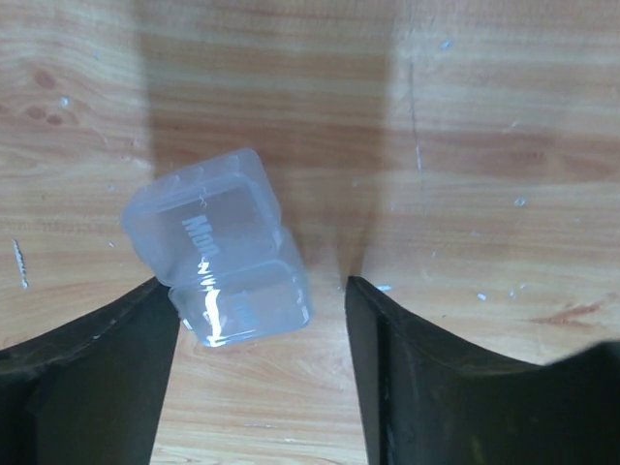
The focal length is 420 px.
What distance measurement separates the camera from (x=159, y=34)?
104mm

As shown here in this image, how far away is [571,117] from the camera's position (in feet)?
0.397

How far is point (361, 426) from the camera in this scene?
0.205 metres

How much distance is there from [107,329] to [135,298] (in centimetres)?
2.3

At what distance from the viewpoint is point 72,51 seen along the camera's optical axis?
10.5cm

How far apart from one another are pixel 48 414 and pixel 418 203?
11.2cm

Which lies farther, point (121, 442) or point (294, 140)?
point (294, 140)

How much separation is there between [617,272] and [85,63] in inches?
7.26

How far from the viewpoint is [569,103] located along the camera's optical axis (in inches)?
4.67

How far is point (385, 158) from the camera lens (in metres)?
0.126

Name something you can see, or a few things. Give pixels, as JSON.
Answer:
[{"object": "tiny clear plastic box", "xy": [216, 252]}]

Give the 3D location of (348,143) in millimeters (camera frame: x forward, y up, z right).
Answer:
(123, 26, 11)

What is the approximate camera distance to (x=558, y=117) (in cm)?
12.1

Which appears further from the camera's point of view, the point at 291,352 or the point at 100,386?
the point at 291,352

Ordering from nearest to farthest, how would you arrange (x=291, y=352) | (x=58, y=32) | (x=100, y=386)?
(x=100, y=386)
(x=58, y=32)
(x=291, y=352)

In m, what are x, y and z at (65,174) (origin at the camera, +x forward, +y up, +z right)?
(0.125, 0.018, -0.077)

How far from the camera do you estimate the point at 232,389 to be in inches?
7.37

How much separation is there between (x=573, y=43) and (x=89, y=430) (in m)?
0.144
